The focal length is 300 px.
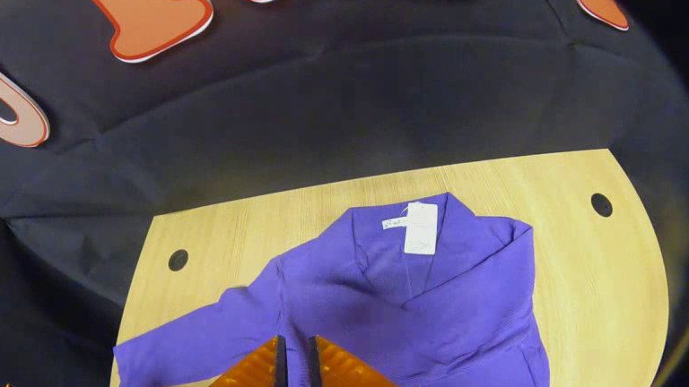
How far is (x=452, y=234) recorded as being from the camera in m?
0.415

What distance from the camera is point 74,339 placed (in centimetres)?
55.3

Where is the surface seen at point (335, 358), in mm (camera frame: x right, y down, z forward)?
(0, 79, 104)

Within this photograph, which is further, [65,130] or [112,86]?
[65,130]

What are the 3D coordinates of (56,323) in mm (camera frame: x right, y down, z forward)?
(-955, 485, 496)

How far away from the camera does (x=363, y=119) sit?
1.201ft

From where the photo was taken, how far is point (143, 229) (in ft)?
1.856

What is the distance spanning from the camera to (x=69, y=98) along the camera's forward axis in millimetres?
213

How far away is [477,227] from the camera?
1.348 feet

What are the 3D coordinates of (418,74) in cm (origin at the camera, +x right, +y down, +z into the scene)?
(9.0, -15.3, 29.6)

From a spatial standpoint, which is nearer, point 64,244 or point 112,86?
point 112,86

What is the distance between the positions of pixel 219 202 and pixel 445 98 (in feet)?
1.527

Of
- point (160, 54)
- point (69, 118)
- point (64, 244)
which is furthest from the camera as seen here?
point (64, 244)

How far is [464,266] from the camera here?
1.238 ft

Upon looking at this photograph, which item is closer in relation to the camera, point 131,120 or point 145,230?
point 131,120

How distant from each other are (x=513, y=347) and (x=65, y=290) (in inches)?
41.19

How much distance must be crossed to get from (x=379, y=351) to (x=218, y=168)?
1.269ft

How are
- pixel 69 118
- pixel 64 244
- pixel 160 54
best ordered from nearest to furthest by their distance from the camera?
pixel 160 54 < pixel 69 118 < pixel 64 244

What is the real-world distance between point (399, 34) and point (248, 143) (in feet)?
0.845

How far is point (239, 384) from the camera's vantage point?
75mm

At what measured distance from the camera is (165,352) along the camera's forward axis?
0.351m

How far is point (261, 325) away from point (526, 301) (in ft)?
1.282

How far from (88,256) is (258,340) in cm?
57.3
